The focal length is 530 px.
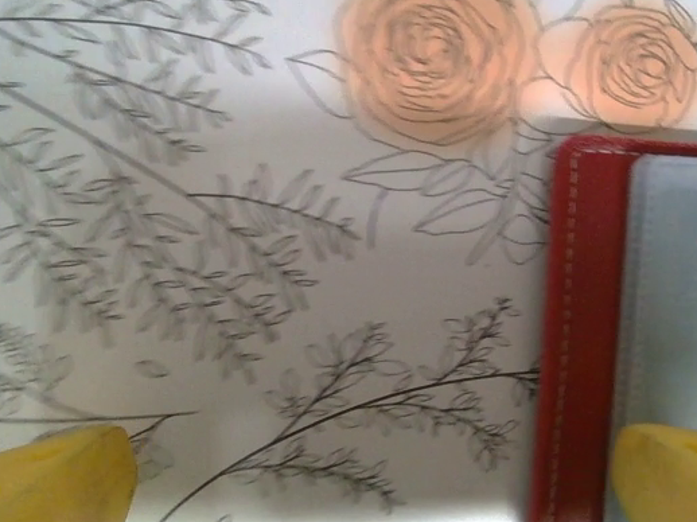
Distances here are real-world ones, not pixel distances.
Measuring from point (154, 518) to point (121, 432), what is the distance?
2.8 centimetres

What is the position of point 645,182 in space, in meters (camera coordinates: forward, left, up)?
(0.095, -0.056, 0.015)

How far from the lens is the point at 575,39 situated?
0.335 ft

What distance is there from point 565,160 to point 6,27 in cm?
11.0

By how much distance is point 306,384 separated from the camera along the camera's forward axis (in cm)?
10.5

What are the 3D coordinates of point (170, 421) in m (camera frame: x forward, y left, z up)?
(0.105, 0.035, -0.032)

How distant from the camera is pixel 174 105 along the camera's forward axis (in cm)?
10.3

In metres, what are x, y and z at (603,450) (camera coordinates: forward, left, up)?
(0.101, -0.051, -0.038)

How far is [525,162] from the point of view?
0.339 ft

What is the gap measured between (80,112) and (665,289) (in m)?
0.116

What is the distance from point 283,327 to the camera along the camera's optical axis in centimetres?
10.5

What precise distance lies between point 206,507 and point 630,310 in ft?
0.301

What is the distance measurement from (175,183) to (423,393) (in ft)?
0.210

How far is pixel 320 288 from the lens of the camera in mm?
104

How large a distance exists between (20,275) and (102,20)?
51mm

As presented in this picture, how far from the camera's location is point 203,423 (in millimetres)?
105

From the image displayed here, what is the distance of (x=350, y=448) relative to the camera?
0.346ft

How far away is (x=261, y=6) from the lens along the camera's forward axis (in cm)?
10.2
